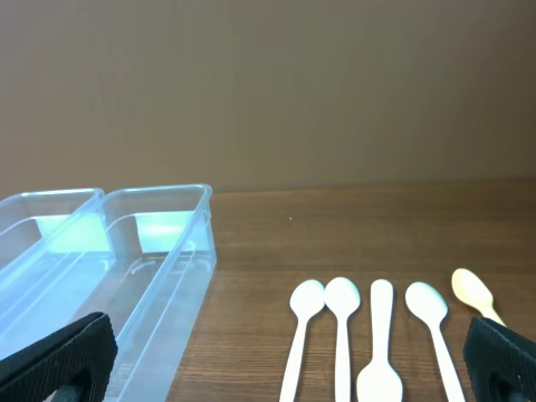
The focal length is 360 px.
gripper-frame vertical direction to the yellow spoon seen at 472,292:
down
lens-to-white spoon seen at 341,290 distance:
383 millimeters
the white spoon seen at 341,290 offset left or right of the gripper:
right 53 millimeters
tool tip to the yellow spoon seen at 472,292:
324 millimeters
